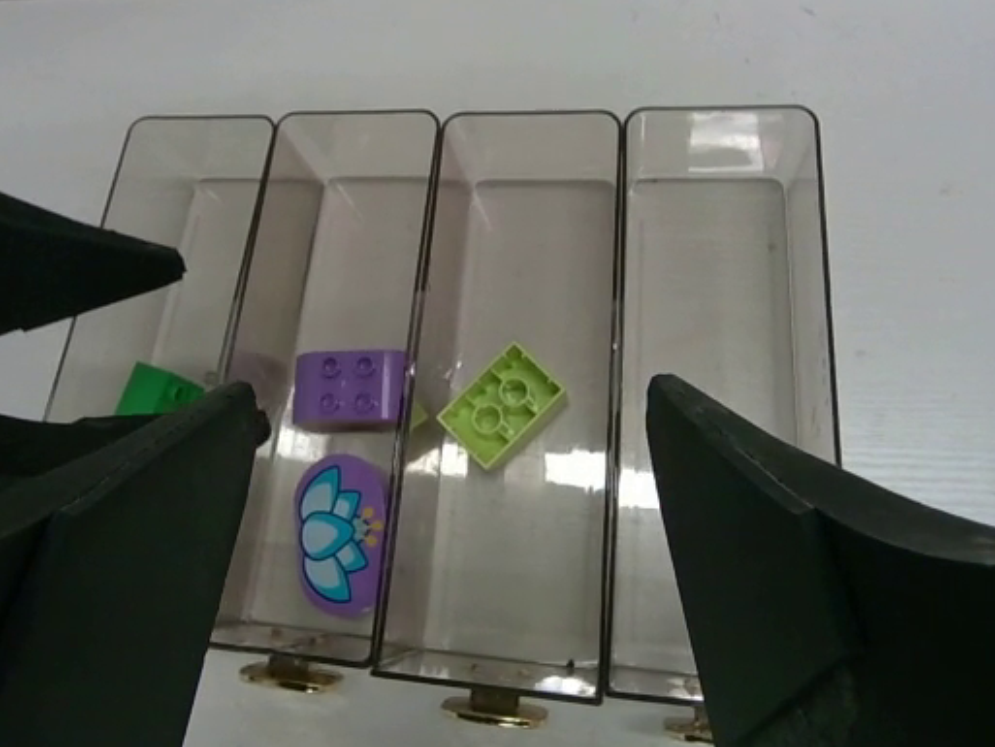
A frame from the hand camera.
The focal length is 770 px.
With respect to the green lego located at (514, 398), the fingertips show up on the left side of the frame.
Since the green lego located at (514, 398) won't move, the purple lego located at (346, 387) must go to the right in the image to meet it.
